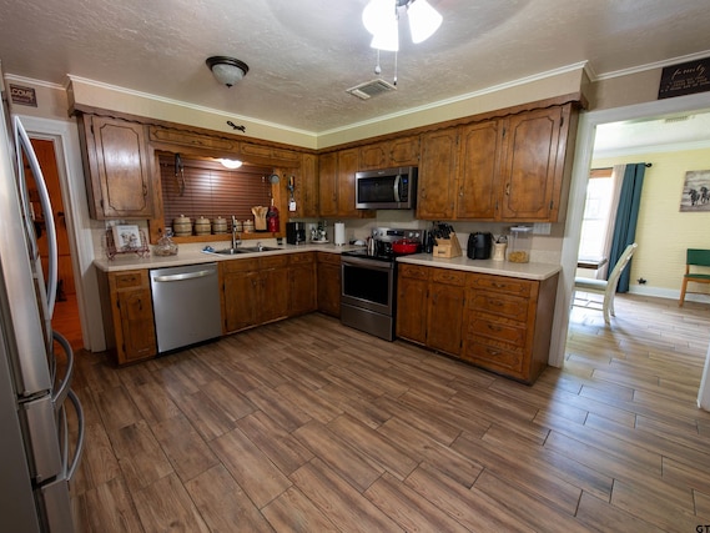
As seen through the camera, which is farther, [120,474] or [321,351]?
[321,351]

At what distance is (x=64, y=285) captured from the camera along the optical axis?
465cm

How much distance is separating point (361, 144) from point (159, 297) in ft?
9.36

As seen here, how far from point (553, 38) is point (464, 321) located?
217cm

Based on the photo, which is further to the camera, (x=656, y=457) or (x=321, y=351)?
(x=321, y=351)

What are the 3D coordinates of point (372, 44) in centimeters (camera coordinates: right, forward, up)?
(9, 166, 119)

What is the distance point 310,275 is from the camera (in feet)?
13.7

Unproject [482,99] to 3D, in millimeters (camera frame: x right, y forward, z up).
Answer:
(1183, 2994, 1573)

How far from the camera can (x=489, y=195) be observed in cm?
298

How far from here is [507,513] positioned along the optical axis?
60.0 inches

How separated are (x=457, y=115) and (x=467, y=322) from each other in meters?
2.04

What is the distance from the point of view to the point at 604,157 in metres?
5.96

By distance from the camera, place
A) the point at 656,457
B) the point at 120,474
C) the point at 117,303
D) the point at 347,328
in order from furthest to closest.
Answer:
the point at 347,328 → the point at 117,303 → the point at 656,457 → the point at 120,474

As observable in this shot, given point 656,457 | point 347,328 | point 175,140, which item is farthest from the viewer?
point 347,328

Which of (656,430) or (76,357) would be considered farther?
(76,357)

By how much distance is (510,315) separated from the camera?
2.64m

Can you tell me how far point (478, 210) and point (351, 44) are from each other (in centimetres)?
181

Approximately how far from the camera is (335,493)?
1580 mm

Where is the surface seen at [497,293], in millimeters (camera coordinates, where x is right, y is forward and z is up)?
(1191, 2700, -234)

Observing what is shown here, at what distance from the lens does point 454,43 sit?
2.13 metres

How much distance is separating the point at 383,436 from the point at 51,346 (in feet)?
5.87

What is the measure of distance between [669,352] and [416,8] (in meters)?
4.08

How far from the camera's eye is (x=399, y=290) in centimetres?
333
